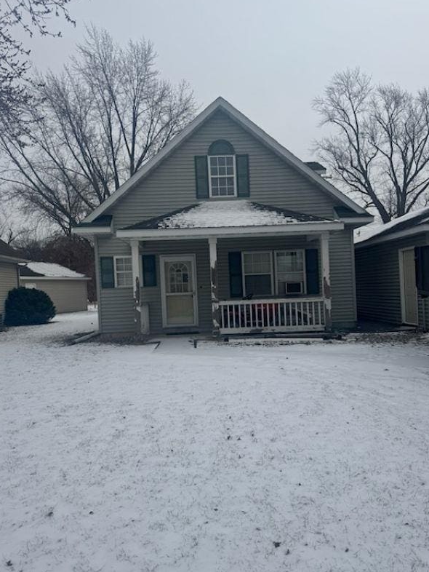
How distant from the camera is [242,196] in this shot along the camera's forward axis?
1311 cm

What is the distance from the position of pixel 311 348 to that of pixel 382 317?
6095 millimetres

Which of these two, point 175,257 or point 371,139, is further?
point 371,139

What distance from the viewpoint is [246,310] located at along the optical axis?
37.8 ft

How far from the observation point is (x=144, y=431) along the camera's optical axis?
476cm

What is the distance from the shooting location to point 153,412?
5.34m

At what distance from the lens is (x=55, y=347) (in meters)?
11.1

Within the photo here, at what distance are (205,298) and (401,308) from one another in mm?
5702

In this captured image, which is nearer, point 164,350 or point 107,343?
point 164,350

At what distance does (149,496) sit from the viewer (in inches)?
138

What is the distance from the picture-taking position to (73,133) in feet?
88.4

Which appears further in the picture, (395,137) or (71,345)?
(395,137)

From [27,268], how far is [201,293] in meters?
18.4

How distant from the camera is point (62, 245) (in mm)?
40085

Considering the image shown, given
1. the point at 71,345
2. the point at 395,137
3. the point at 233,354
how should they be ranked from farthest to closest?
the point at 395,137 → the point at 71,345 → the point at 233,354

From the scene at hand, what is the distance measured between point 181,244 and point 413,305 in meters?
6.71

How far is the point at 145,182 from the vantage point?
12.9 metres

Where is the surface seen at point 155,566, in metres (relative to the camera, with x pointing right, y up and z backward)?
(-0.36, -1.75, -2.74)

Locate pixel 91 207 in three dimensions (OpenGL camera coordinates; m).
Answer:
(-8.36, 5.35, -30.15)

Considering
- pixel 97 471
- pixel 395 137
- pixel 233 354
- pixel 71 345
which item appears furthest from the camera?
pixel 395 137

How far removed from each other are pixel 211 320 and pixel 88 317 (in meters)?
12.3

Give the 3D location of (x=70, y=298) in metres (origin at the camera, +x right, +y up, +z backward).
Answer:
(-9.70, -0.81, -29.81)

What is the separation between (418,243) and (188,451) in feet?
31.8
